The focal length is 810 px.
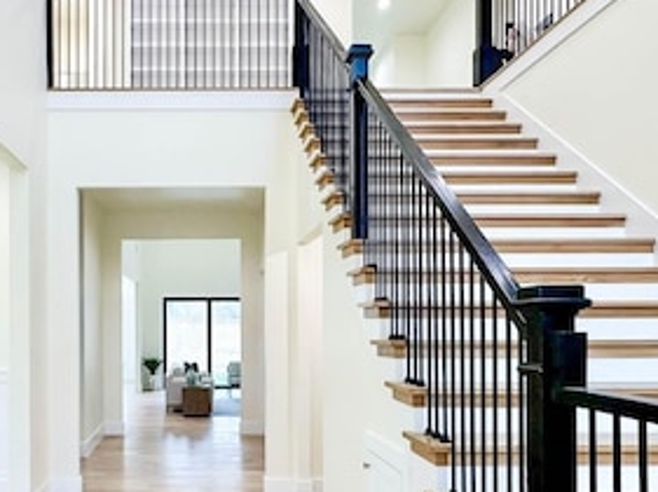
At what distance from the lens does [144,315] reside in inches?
595

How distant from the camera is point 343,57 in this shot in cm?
426

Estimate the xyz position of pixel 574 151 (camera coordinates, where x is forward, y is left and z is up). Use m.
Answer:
(4.76, -1.41, 0.55)

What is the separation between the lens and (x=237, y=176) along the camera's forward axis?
241 inches

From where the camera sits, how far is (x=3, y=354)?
19.0 feet

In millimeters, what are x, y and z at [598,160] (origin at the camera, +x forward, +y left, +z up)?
(4520, -1460, 471)

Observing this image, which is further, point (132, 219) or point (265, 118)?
point (132, 219)

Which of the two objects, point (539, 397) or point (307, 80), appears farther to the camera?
point (307, 80)

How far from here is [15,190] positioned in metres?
5.27

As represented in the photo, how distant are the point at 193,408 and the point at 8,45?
6.88 m

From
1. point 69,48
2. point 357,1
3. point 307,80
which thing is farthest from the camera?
point 357,1

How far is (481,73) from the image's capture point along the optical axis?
6.62 meters

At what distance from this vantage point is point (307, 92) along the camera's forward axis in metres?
5.74

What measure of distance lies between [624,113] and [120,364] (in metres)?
6.59

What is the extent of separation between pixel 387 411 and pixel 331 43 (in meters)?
2.39

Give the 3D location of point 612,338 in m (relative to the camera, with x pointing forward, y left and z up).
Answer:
(3.42, -1.16, -0.38)

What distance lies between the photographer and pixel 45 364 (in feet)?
18.1

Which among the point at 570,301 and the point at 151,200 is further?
the point at 151,200

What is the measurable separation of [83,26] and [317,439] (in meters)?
4.03

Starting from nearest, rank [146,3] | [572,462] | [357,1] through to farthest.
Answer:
[572,462] < [146,3] < [357,1]

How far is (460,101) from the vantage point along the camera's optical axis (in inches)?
235

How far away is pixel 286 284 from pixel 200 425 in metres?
4.68

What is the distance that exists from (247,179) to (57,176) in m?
1.43
